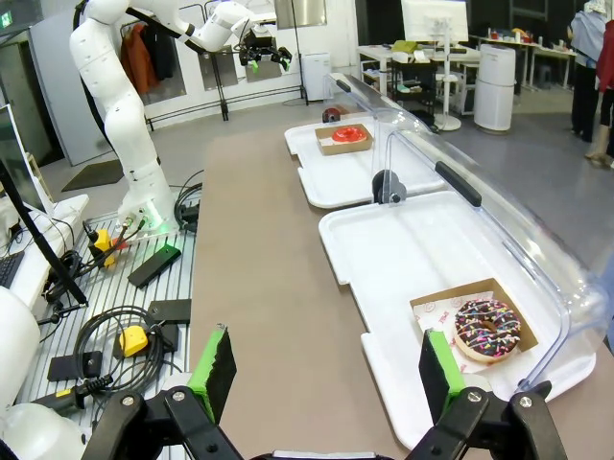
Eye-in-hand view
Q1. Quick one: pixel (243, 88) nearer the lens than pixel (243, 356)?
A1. no

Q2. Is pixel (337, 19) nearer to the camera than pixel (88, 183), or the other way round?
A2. pixel (88, 183)

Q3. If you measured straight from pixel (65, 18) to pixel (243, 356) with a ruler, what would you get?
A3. 15.0ft

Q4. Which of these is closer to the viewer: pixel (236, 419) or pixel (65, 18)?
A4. pixel (236, 419)

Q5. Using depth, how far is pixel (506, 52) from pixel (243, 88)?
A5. 10.5ft

